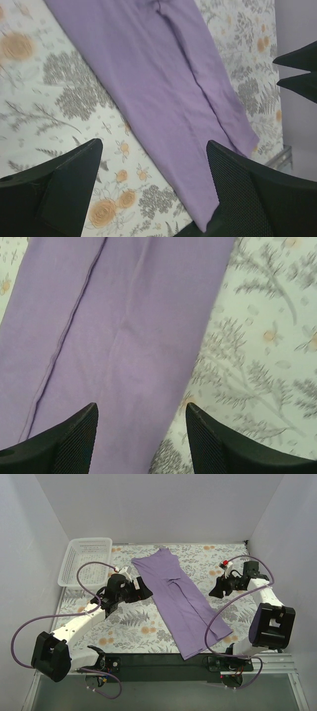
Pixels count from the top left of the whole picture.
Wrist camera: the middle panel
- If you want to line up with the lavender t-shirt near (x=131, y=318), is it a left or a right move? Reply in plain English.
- The lavender t-shirt near (x=131, y=318)? left.
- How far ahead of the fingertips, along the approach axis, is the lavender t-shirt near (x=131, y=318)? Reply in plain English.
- 13.9 cm more.
